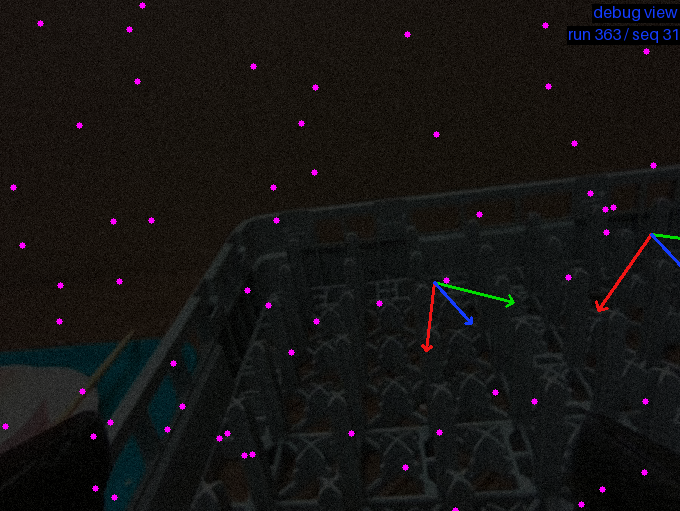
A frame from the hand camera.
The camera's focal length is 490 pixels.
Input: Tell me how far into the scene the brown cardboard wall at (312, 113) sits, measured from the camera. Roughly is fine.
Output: 56 centimetres
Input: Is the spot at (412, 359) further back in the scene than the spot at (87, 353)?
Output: Nope
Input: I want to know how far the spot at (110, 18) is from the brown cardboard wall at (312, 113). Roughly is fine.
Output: 24 centimetres
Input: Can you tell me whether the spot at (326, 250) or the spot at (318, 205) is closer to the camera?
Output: The spot at (326, 250)
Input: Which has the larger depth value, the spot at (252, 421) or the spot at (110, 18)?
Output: The spot at (110, 18)
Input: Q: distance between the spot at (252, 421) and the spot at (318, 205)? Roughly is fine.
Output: 39 centimetres
